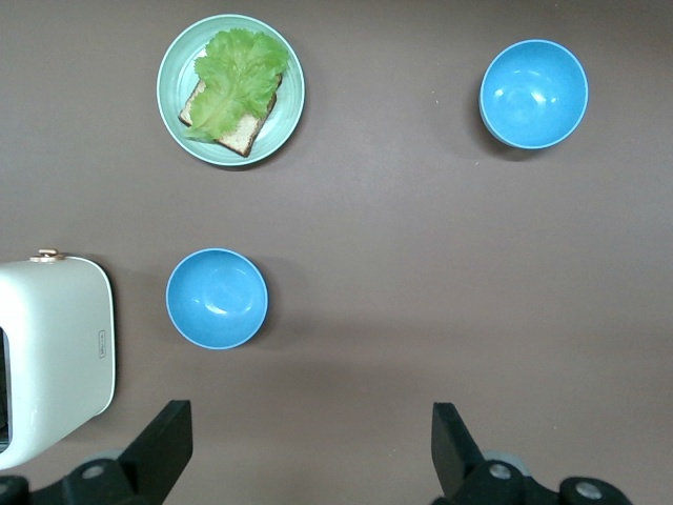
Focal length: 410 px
Lining my fingers up with the white toaster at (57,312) takes a sideways move of 32.3 centimetres to the left.
Along the gripper's pointing direction, the white toaster lies ahead of the fingertips by 30.9 centimetres.
